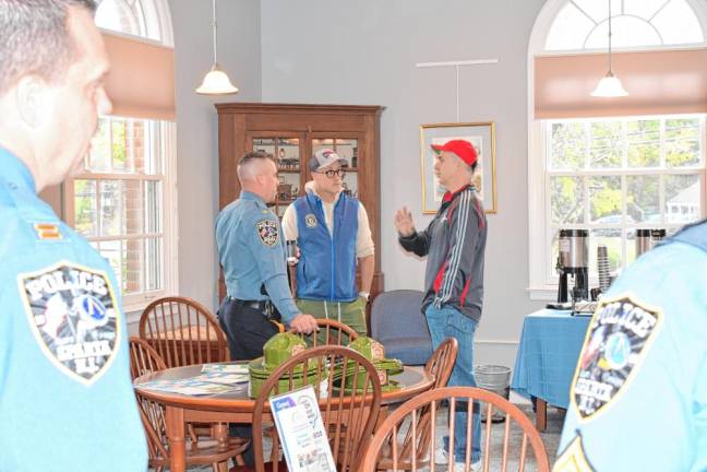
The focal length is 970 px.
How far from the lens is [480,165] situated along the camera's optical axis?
719 centimetres

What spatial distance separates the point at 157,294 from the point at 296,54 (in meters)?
2.39

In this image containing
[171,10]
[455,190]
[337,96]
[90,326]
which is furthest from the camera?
[337,96]

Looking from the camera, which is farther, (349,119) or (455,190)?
(349,119)

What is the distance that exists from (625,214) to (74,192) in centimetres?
391

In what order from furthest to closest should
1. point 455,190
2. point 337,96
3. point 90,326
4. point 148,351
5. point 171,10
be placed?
point 337,96
point 171,10
point 455,190
point 148,351
point 90,326

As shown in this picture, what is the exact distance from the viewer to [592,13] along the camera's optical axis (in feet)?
23.1

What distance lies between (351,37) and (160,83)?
74.8 inches

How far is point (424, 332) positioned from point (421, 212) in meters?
1.05

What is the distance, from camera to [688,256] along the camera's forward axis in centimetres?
83

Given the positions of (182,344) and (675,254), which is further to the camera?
(182,344)

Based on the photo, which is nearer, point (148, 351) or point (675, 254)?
point (675, 254)

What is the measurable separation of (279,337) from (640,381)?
8.07ft

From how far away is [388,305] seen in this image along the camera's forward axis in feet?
22.5

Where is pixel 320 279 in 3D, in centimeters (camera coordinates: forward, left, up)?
(509, 18, -23)

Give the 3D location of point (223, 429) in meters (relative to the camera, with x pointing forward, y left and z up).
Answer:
(3.80, 0.51, -0.76)

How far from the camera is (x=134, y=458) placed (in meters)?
0.81

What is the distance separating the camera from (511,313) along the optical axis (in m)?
7.16

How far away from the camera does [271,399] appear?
97.7 inches

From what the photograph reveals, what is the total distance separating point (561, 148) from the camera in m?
7.15

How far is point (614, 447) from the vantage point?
785 mm

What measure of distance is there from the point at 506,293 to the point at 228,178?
7.27 feet

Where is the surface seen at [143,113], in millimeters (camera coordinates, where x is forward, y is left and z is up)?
(5918, 1287, 752)
